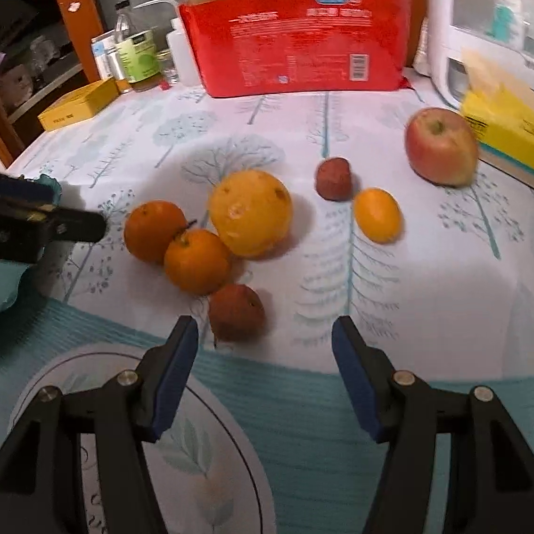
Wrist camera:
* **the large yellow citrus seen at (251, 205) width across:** 0.048m
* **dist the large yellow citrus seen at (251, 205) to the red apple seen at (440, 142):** 0.149m
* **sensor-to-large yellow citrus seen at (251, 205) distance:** 0.158m
